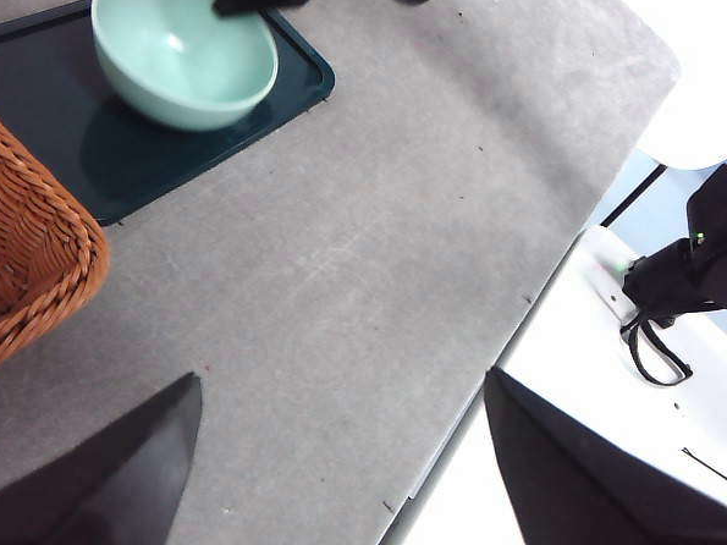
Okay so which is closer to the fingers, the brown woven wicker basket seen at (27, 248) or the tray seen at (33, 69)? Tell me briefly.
The nearer one: the brown woven wicker basket.
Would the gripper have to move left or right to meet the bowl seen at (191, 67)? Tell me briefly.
Left, judging by the image.
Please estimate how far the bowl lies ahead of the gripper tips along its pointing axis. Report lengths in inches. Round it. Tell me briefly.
It's 13in.
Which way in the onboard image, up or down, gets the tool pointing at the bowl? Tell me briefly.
Camera frame says up.
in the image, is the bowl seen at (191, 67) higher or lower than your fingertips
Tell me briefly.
In the image, the bowl seen at (191, 67) appears higher than the fingertips.
